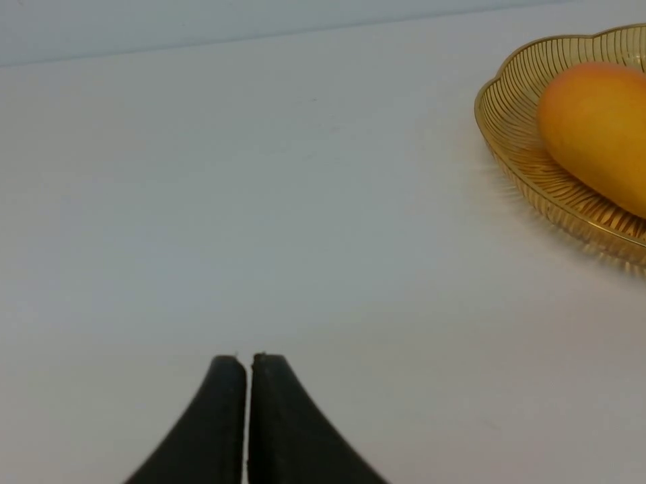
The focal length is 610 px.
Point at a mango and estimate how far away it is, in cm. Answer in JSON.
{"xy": [609, 134], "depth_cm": 31.2}
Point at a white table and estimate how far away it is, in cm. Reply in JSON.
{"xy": [70, 236], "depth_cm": 37.6}
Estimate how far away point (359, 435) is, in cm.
25.6
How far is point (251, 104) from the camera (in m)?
0.484
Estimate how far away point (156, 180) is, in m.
0.414
